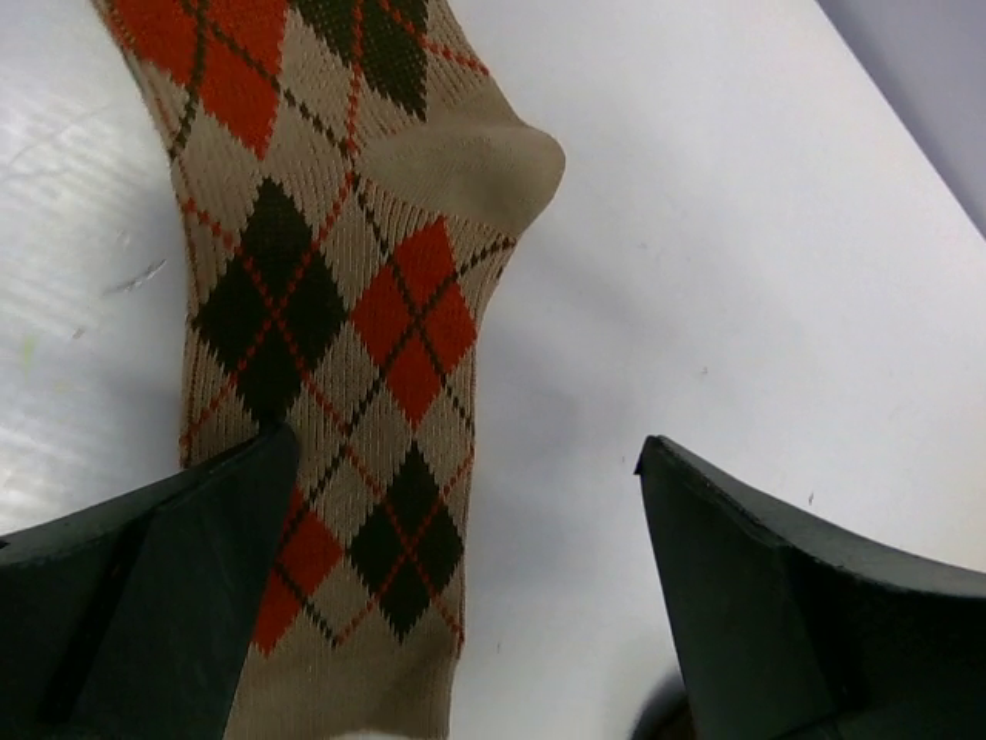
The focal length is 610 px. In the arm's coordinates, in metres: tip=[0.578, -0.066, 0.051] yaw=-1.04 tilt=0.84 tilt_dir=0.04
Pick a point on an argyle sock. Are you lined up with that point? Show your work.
Argyle sock: pixel (361, 181)
Where the gripper would land if lowered vertically: (440, 429)
Offset right in the image ≈ -0.022 m
Offset up in the image ≈ 0.063 m
Image right, in the arm's axes = (cos(yaw), sin(yaw)) = (cos(-1.04), sin(-1.04)) = (0.506, -0.862)
Image up, in the arm's axes = (-sin(yaw), cos(yaw)) = (0.862, 0.506)
Move = offset right × image right + offset up × image up = -0.022 × (0.506, -0.862) + 0.063 × (0.862, 0.506) = (0.043, 0.051) m
Goal = tip + move = (0.578, -0.066) + (0.043, 0.051) = (0.621, -0.015) m
Distance to move = √(0.043² + 0.051²) = 0.067 m
Lined up (within 0.02 m)? 0.067 ≥ 0.02, so no
